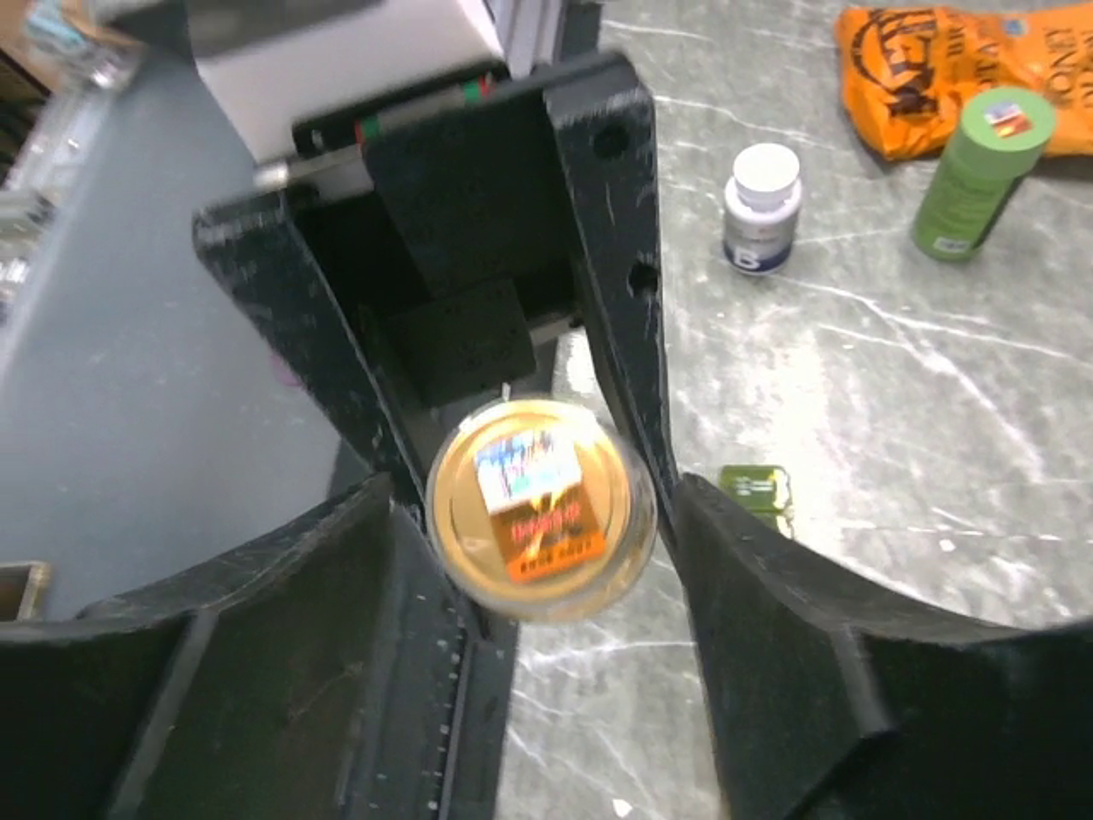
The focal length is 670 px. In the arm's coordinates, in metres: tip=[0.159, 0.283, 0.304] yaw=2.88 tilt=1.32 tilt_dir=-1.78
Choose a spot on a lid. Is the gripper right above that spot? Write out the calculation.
Lid: at (540, 503)
Where the gripper would land: (535, 489)
Gap right in the image ≈ 0.007 m
Gap up in the image ≈ -0.011 m
Image right, in the arm's axes = (cos(yaw), sin(yaw)) = (cos(2.88), sin(2.88)) = (-0.966, 0.259)
Image up, in the arm's axes = (-sin(yaw), cos(yaw)) = (-0.259, -0.966)
Move = gap right · image right + gap up · image up = 0.007 · (-0.966, 0.259) + (-0.011) · (-0.259, -0.966) = (-0.004, 0.012) m
Goal = tip + move = (0.159, 0.283) + (-0.004, 0.012) = (0.155, 0.295) m
Length of the move = √((-0.004)² + 0.012²) = 0.013 m
Lined up (within 0.02 m)? 0.013 < 0.02, so yes
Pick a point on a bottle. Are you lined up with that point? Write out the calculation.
Bottle: at (764, 187)
Where the gripper would land: (535, 489)
Gap right in the image ≈ 0.095 m
Gap up in the image ≈ 0.259 m
Image right, in the arm's axes = (cos(yaw), sin(yaw)) = (cos(2.88), sin(2.88)) = (-0.966, 0.259)
Image up, in the arm's axes = (-sin(yaw), cos(yaw)) = (-0.259, -0.966)
Move = gap right · image right + gap up · image up = 0.095 · (-0.966, 0.259) + 0.259 · (-0.259, -0.966) = (-0.159, -0.226) m
Goal = tip + move = (0.159, 0.283) + (-0.159, -0.226) = (0.000, 0.057) m
Length of the move = √((-0.159)² + (-0.226)²) = 0.276 m
Lined up (within 0.02 m)? 0.276 ≥ 0.02, so no
